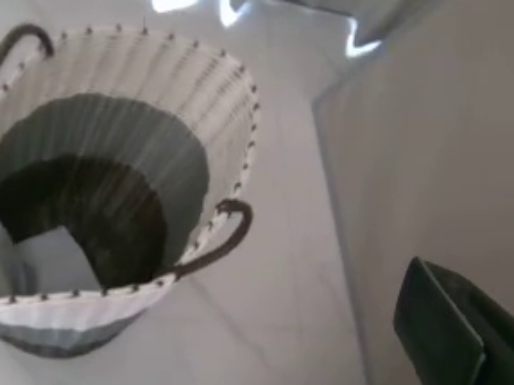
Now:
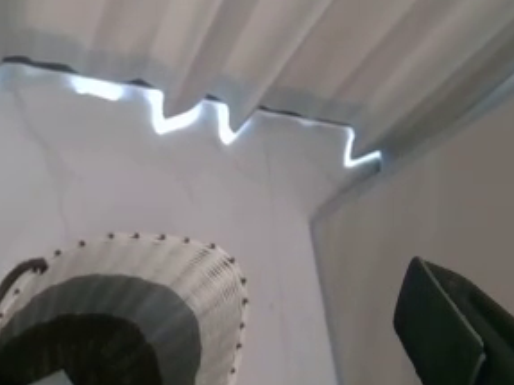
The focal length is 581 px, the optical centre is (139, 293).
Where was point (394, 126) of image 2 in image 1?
[394, 10]
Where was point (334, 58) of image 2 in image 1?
out of view
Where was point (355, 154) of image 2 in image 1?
[357, 43]
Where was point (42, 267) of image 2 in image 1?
[46, 46]
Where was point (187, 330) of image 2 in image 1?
[193, 165]
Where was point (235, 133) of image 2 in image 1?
[236, 14]
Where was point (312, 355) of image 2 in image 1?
[316, 231]
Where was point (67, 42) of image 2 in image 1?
out of view
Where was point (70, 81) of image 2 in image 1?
out of view
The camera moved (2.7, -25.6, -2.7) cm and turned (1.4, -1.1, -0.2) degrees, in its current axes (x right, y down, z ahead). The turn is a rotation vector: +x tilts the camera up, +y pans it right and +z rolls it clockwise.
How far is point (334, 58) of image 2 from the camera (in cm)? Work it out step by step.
Same point in image 1: out of view, so can't triangulate
Depth by eye ≈ 135.5 cm
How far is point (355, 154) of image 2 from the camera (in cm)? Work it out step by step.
Same point in image 1: (357, 43)
Lens distortion: small
Corrected for the turn = (357, 43) rotated by (-1.4, 1.1, 0.2) degrees = (368, 59)
Shift in y = 59 - 154 = -95 px
Pixels from centre = 59 - 293 = -234 px
Depth = (focal length · move down - pixels from centre · move ahead) / shift = (581 · (-25.6) - (-234) · (-2.7)) / (-95) = (-14873.6 - 631.8) / (-95) = -15505.4 / (-95) = 163.2 cm
